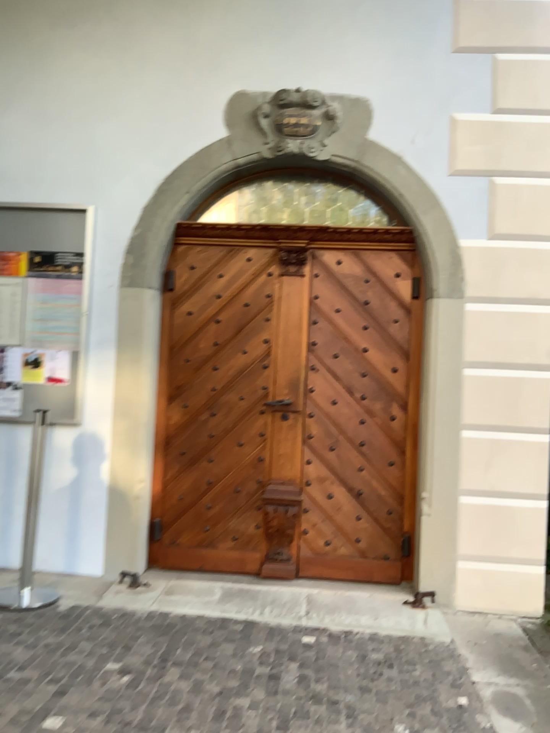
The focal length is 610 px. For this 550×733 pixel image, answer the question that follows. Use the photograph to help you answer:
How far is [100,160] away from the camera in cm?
379

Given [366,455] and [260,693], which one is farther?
[366,455]

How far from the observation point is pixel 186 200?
377 cm

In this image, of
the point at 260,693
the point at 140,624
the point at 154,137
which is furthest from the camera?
the point at 154,137

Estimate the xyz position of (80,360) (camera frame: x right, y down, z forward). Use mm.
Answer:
(-1174, 14, 3725)

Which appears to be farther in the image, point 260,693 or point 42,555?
point 42,555

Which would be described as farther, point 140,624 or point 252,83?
point 252,83

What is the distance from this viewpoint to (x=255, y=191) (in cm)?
395

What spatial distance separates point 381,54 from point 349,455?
247 centimetres

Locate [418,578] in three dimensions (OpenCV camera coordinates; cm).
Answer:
(84, 128, 357)

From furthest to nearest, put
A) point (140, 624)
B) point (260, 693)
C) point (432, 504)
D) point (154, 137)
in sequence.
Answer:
point (154, 137) → point (432, 504) → point (140, 624) → point (260, 693)

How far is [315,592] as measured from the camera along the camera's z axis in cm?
367

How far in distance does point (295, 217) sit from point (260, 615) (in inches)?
94.8

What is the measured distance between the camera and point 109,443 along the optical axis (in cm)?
370

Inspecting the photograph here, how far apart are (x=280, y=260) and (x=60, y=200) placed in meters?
1.41

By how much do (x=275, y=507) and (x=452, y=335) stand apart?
1.48 m

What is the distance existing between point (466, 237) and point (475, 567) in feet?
6.31

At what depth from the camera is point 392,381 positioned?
3818mm

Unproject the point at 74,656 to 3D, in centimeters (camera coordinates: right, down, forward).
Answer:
(-92, 137, 283)

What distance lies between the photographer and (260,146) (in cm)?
374

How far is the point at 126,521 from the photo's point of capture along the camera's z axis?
376cm

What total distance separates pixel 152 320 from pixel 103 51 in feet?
5.66

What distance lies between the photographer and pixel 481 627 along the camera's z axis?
11.4ft
